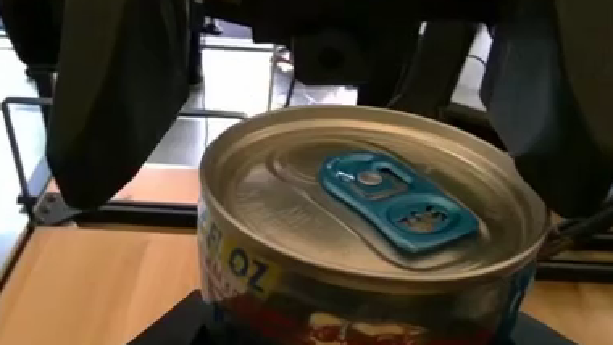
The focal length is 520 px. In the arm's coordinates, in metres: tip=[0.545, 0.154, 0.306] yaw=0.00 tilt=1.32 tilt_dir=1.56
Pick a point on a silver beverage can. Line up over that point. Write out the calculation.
Silver beverage can: pixel (375, 247)
Spot straight below the gripper: (316, 310)
Gap right in the image ≈ 0.004 m
Gap up in the image ≈ -0.018 m, after correcting for the viewing angle (in raw pixels, the point is above the landing spot)
Image right, in the arm's axes = (cos(yaw), sin(yaw)) = (cos(0.00), sin(0.00)) = (1.000, 0.000)
Image up, in the arm's axes = (-sin(yaw), cos(yaw)) = (0.000, 1.000)
Move = gap right * image right + gap up * image up = 0.004 * (1.000, 0.000) + (-0.018) * (0.000, 1.000) = (0.004, -0.018) m
New position = tip + move = (0.545, 0.154) + (0.004, -0.018) = (0.549, 0.136) m
Distance to move = sqrt(0.004^2 + (-0.018)^2) = 0.018 m
Lined up before moving (within 0.02 m)? 0.018 < 0.02, so yes
